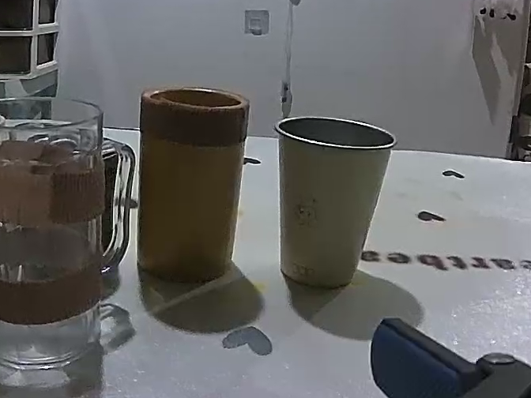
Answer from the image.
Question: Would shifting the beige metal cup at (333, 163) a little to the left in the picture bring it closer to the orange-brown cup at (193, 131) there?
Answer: Yes.

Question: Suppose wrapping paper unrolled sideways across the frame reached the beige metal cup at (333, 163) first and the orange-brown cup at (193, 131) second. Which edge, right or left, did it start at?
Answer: Right.

